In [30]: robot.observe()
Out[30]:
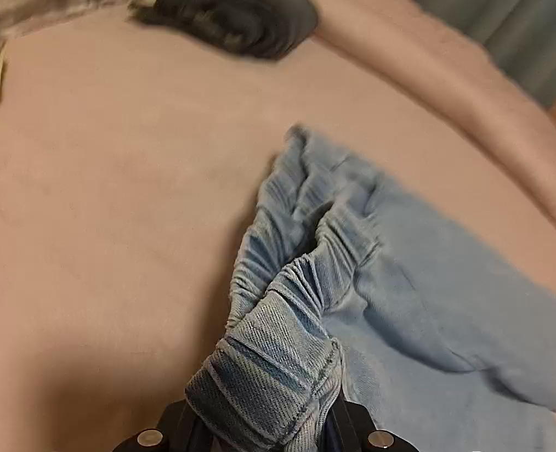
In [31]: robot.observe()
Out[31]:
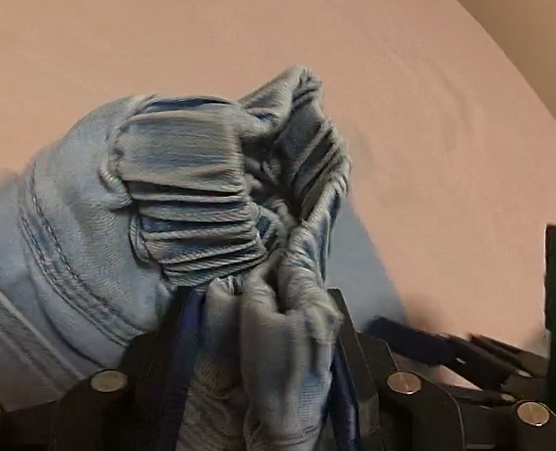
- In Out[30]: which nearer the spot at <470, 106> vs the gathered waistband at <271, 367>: the gathered waistband at <271, 367>
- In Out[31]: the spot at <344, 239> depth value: 31 centimeters
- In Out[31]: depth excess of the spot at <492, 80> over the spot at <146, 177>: 47 centimeters
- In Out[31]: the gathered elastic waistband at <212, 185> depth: 12 centimeters
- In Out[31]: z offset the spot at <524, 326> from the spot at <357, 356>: 26 centimeters
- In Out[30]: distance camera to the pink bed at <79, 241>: 17 centimeters
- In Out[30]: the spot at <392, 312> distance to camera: 21 centimeters
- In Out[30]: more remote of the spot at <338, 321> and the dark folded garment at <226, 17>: the dark folded garment at <226, 17>
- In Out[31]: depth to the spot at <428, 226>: 36 centimeters
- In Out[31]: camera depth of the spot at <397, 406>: 8 centimeters
